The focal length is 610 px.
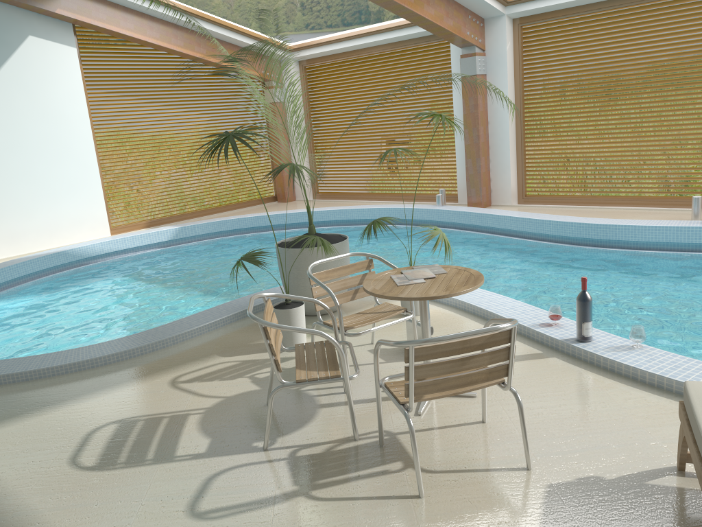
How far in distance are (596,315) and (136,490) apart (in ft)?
13.8

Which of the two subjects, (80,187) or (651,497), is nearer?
(651,497)

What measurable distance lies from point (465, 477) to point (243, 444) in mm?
1223

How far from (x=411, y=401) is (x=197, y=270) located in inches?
262

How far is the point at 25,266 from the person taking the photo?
9.03m

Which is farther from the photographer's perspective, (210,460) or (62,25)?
(62,25)

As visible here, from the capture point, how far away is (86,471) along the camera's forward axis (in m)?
3.19

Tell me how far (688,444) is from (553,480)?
589 millimetres

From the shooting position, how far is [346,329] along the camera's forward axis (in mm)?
3895

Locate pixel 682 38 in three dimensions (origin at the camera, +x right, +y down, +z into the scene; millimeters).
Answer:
(4630, -3146, 8493)

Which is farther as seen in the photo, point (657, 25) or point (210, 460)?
point (657, 25)

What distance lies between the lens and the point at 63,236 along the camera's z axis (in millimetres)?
10408

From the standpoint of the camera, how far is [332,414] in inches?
140

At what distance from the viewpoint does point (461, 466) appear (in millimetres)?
2909

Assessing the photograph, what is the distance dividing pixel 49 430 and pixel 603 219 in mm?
6992

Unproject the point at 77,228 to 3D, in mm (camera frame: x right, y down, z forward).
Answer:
(-4762, -614, 10570)

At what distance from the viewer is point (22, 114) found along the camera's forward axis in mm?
9766

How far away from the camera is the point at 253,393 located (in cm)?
393

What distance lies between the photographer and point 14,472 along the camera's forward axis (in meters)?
3.24

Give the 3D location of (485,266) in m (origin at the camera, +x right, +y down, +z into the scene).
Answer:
(1.68, 0.04, 7.57)

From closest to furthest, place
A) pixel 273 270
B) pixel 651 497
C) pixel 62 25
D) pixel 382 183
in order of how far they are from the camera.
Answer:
pixel 651 497, pixel 273 270, pixel 62 25, pixel 382 183

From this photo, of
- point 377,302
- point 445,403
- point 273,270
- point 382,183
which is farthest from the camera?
point 382,183

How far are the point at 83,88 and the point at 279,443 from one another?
363 inches
